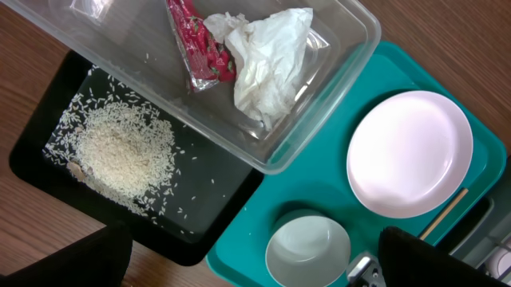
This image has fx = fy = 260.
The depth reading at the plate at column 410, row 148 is 38.3 centimeters.
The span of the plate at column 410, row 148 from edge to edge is 19.0 centimeters.
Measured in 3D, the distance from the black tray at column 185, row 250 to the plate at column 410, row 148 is 36.8 centimeters.
